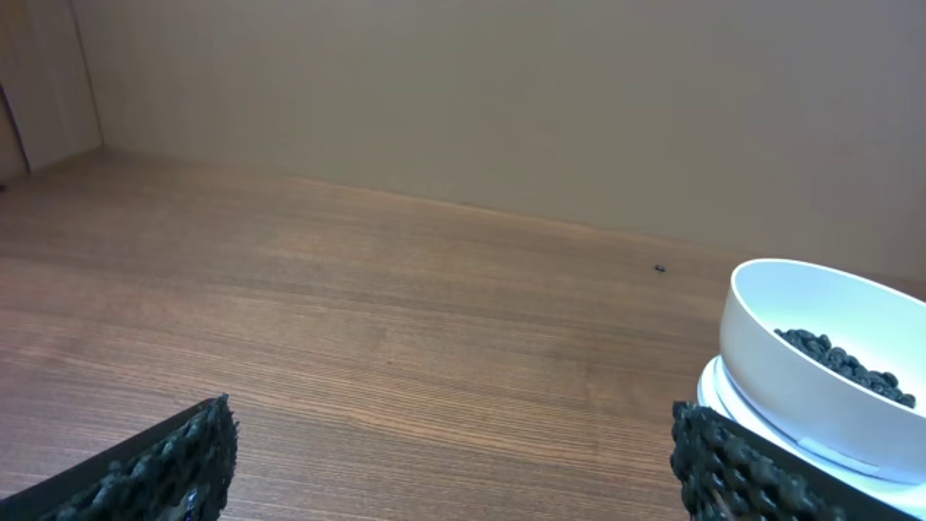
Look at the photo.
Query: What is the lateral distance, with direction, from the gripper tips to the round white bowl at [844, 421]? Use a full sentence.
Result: In the left-right direction, the round white bowl is displaced from the claw by 198 mm right.
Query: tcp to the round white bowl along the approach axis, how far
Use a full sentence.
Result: The gripper's remaining advance to be level with the round white bowl is 111 mm.
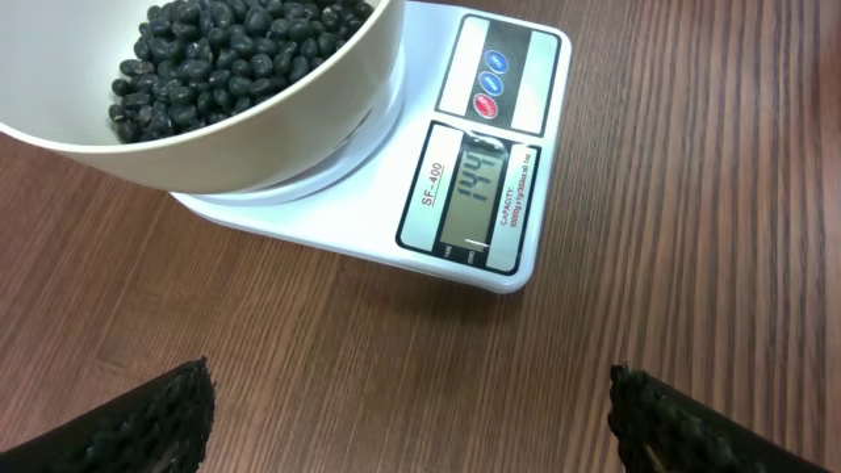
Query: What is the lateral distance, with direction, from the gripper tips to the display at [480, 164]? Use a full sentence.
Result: In the left-right direction, the display is displaced from the claw by 28 mm right.
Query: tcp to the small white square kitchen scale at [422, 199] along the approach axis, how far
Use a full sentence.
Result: The gripper's remaining advance to be level with the small white square kitchen scale is 115 mm.
